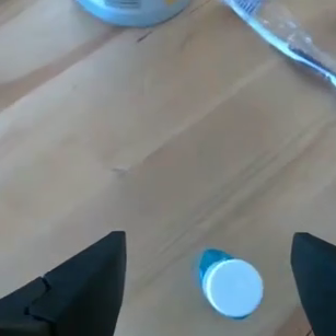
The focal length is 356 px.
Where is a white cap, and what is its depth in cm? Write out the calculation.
Pixel: (233, 287)
Edge pixels: (212, 265), (254, 308)
Size in the image = sqrt((254 - 212)^2 + (308 - 265)^2) = 60 px
Real size: about 2.4 cm
Distance = focal length * real size / size in the image = 356 * 2.4 / 60 = 14.2 cm
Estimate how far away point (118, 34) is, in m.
0.27
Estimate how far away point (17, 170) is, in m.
0.24
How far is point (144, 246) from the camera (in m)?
0.23
